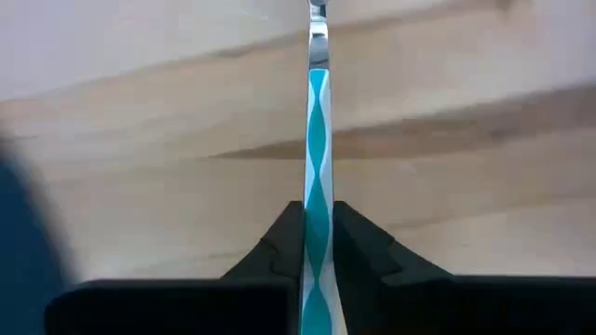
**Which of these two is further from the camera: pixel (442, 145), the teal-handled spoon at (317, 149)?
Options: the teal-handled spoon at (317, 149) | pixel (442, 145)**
pixel (442, 145)

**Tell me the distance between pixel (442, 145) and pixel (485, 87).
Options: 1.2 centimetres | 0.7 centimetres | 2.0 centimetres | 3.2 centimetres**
3.2 centimetres

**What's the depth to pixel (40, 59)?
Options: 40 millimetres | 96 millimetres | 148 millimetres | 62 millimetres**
148 millimetres

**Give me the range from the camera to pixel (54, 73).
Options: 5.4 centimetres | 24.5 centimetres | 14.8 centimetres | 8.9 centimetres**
14.8 centimetres

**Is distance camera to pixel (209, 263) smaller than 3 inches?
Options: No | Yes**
No

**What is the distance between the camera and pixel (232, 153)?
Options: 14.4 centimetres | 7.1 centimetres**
14.4 centimetres

